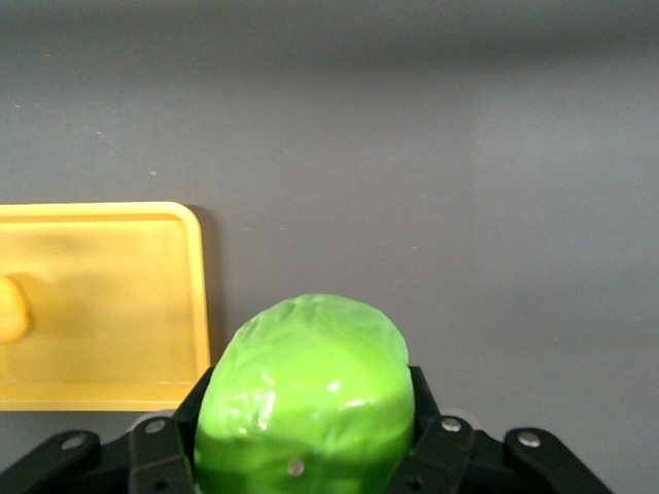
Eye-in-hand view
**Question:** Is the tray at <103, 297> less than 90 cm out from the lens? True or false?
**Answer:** true

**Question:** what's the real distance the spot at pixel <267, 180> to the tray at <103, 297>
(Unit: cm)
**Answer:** 26.5

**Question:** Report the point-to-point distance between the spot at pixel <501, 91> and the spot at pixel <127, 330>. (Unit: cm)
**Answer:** 55.4

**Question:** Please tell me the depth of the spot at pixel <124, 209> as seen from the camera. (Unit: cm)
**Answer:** 46.7

